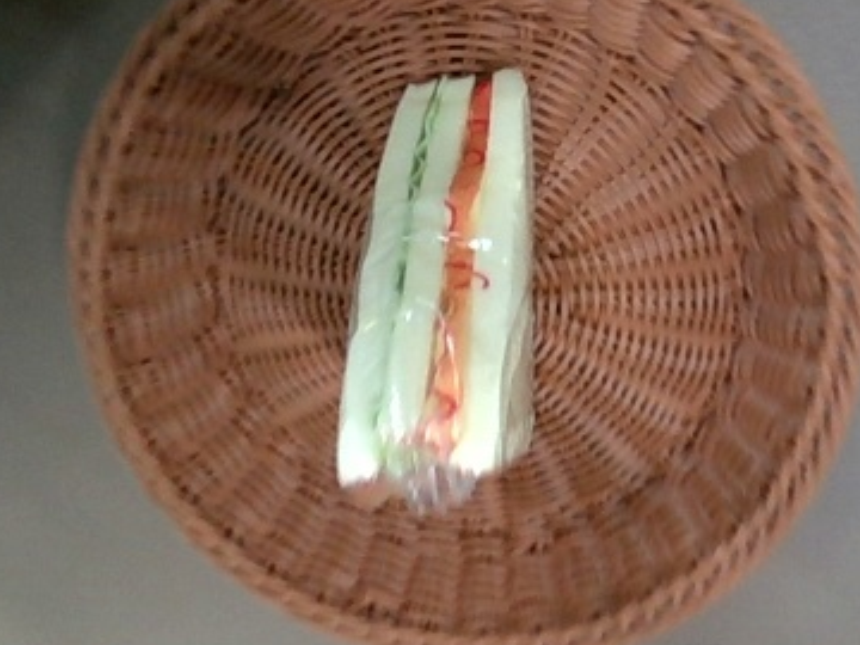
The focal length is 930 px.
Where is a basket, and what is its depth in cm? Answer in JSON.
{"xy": [734, 481], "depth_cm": 36.0}
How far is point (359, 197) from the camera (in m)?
0.366
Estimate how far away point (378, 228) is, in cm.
30.5
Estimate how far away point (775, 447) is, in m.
0.347
